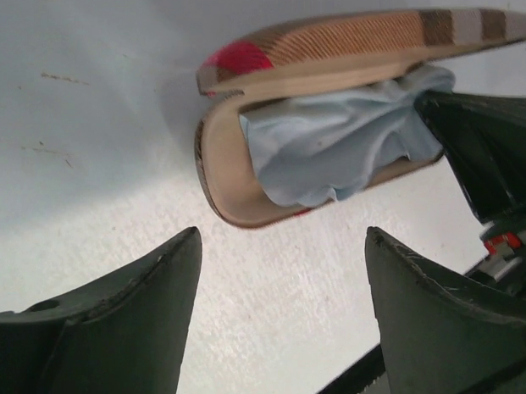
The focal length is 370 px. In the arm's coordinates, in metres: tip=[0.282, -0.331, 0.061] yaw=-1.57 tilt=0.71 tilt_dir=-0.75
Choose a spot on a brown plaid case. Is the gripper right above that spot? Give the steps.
Brown plaid case: pixel (365, 38)
Spot straight below the gripper: (255, 212)
Error right in the picture ≈ 0.015 m
Error up in the picture ≈ 0.074 m
Picture right, in the arm's axes = (cos(yaw), sin(yaw)) = (cos(-1.57), sin(-1.57)) = (0.001, -1.000)
Picture up, in the arm's axes = (-sin(yaw), cos(yaw)) = (1.000, 0.001)
Move = error right × picture right + error up × picture up = 0.015 × (0.001, -1.000) + 0.074 × (1.000, 0.001) = (0.074, -0.015) m
Goal = tip + move = (0.282, -0.331) + (0.074, -0.015) = (0.356, -0.346) m
Length of the move = √(0.074² + (-0.015)²) = 0.076 m
Lined up (within 0.02 m)? 0.076 ≥ 0.02, so no
